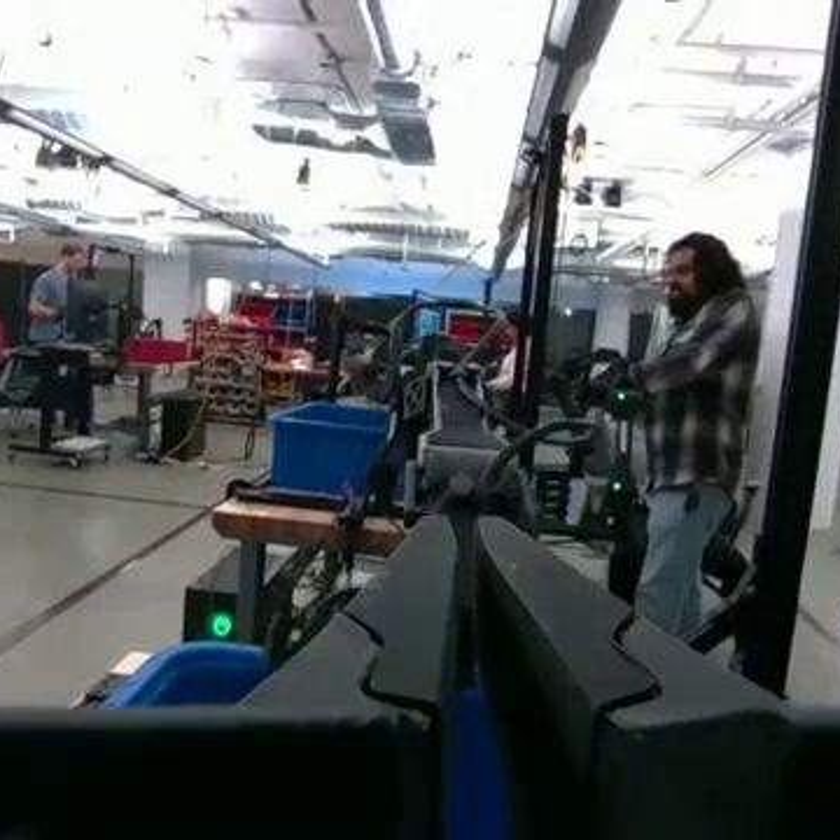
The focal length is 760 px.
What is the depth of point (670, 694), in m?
0.060
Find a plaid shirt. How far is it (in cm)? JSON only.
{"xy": [696, 376], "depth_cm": 216.7}
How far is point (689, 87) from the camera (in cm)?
464.6
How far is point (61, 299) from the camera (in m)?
5.814
